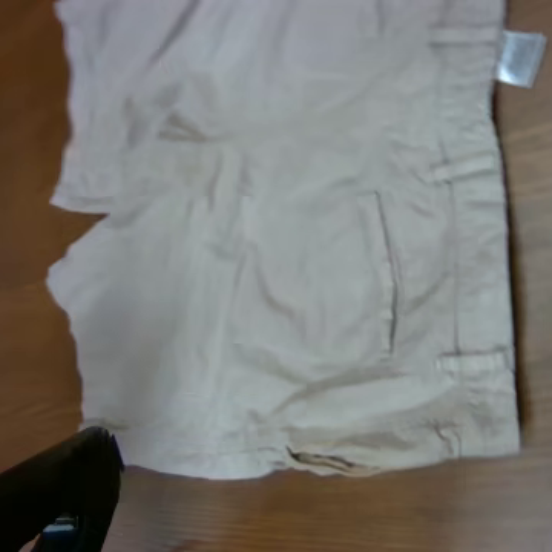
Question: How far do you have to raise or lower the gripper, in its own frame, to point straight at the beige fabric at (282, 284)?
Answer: Down: 13.0 centimetres

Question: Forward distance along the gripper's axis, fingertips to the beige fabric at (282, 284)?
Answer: 34.6 centimetres

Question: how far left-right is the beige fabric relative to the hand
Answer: Left: 6.6 centimetres

